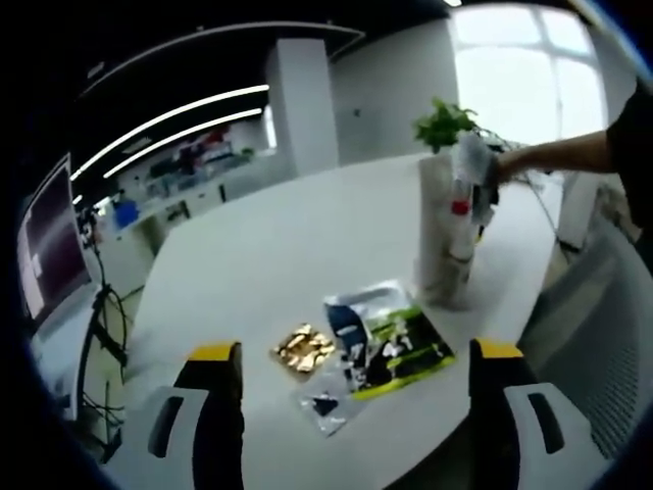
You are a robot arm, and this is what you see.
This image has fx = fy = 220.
From the viewpoint of this photo, point (311, 80) is two hundred eight centimetres away.
A string stretched from point (322, 228) to point (257, 109) would measure four hundred fifty-three centimetres.
Between point (257, 109) and point (287, 128), the one closer to the camera is point (287, 128).
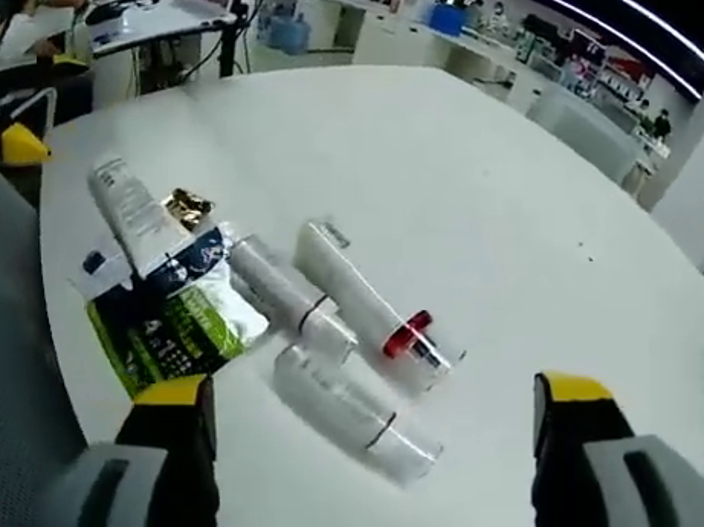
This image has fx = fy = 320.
From the viewpoint of this photo, point (410, 107) is fifty-nine centimetres away.
A string stretched from point (228, 333) to point (410, 107) would measure fifty-seven centimetres.
Between point (266, 127) and point (625, 365), the one closer to the camera is point (625, 365).
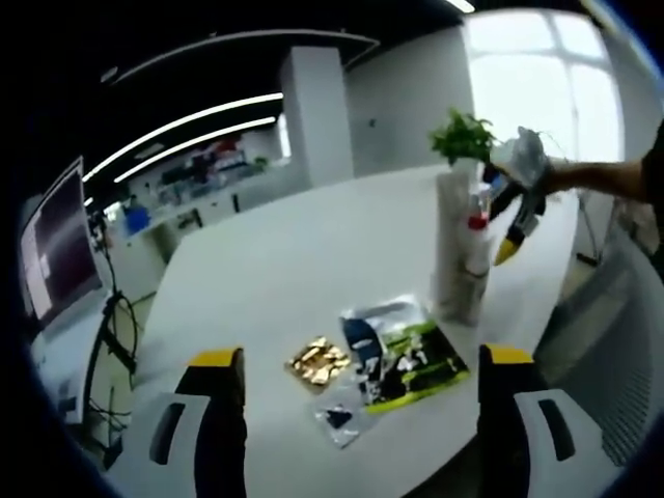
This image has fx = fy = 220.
From the viewpoint of this photo, point (171, 192) is two hundred seventy-five centimetres away.
A string stretched from point (171, 192) to point (420, 351) would measure four hundred twenty-nine centimetres.
Between point (368, 137) and point (432, 111), the one closer to the camera is point (432, 111).
